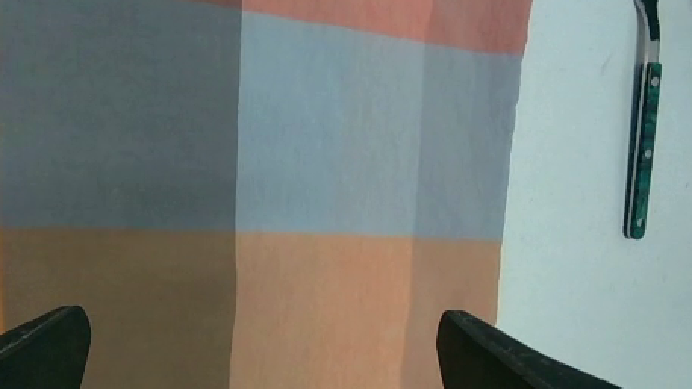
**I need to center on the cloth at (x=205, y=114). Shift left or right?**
left

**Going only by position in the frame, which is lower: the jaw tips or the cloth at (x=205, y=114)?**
the jaw tips

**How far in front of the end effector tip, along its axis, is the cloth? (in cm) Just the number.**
14.0

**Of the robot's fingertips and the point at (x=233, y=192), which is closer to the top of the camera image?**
the point at (x=233, y=192)

